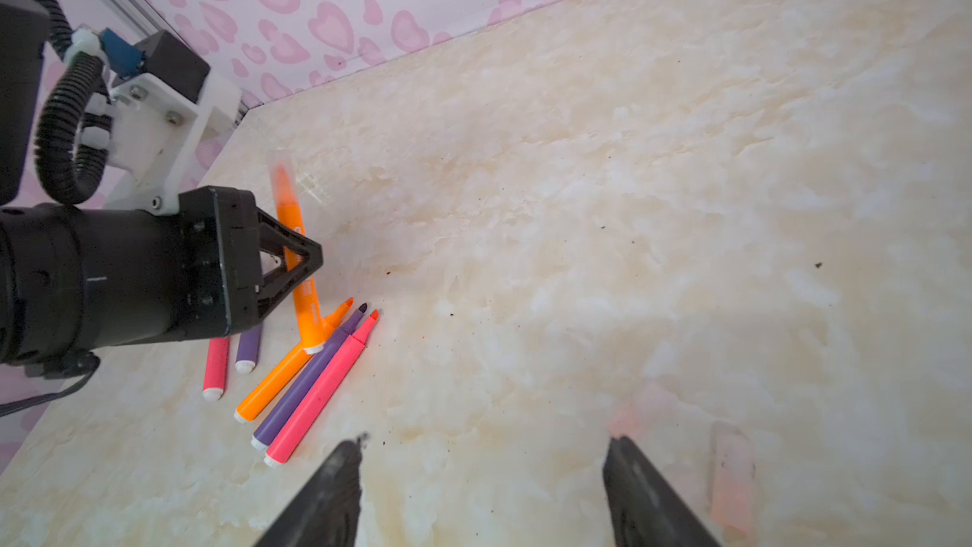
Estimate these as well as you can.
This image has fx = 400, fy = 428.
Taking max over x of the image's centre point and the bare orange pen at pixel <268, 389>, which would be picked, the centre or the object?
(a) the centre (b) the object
a
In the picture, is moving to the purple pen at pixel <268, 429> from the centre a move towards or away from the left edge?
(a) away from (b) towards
b
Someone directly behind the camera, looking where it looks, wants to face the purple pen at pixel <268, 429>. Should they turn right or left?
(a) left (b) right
a
